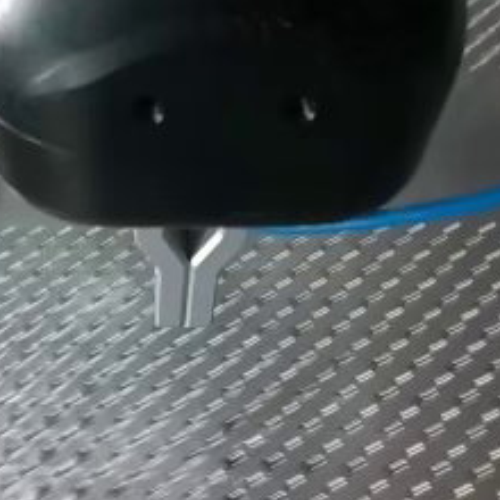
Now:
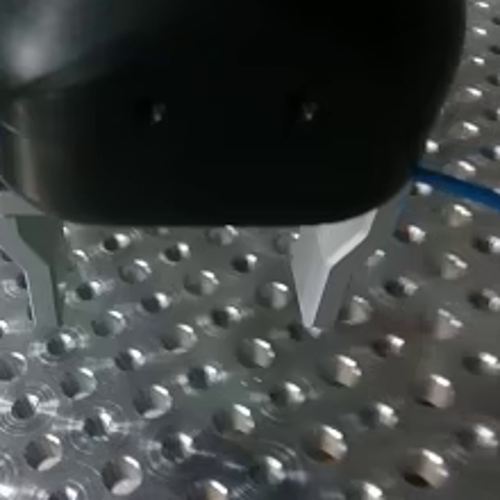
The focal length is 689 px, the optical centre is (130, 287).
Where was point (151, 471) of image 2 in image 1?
out of view
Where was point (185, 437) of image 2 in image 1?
out of view
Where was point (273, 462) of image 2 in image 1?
out of view
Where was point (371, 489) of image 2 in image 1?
out of view
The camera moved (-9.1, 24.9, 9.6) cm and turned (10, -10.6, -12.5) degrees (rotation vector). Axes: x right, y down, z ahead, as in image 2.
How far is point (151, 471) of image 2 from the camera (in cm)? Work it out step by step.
Match in image 1: out of view, so can't triangulate
Estimated depth ≈ 15.4 cm
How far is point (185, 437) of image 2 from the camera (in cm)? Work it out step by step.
Match in image 1: out of view, so can't triangulate
Estimated depth ≈ 15.8 cm
